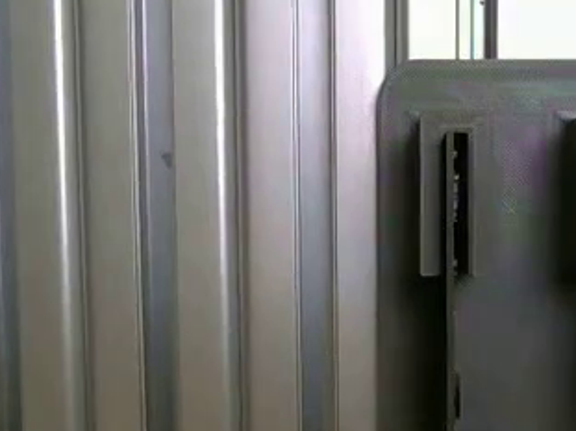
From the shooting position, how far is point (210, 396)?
190mm

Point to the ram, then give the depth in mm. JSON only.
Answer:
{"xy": [456, 224], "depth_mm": 157}

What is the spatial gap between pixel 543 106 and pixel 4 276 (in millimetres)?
144

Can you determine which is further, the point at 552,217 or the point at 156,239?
the point at 156,239

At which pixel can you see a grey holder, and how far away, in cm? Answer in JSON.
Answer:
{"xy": [526, 263], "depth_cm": 17.1}

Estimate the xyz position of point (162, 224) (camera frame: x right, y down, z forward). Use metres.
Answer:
(-0.032, 0.003, 0.195)

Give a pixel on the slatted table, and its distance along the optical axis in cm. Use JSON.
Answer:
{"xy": [84, 169], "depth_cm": 19.6}

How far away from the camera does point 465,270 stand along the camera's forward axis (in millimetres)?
154

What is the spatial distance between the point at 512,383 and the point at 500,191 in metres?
0.05

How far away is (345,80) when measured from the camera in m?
0.18

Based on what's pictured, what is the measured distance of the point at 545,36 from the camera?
17.7 cm

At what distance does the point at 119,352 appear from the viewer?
0.636 ft

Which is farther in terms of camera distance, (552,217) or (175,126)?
(175,126)

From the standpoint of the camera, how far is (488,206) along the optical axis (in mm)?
173

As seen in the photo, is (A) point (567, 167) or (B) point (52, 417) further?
(B) point (52, 417)

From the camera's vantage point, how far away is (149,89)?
195mm

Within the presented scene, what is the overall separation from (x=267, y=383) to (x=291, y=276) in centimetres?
2.8

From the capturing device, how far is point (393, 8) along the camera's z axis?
18.4 cm

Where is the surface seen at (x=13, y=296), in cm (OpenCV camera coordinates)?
(-7.0, 2.2, 20.0)

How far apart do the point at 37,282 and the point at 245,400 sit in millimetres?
61
